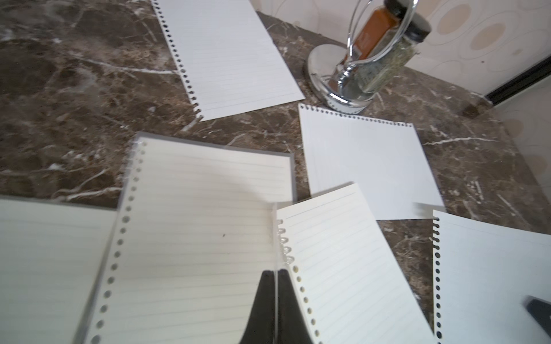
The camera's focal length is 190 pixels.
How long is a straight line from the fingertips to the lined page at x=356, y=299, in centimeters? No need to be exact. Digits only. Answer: 18
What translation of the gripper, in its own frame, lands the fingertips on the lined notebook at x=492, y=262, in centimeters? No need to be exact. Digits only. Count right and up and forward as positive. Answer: (+35, -17, +15)
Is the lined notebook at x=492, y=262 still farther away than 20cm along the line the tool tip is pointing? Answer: no
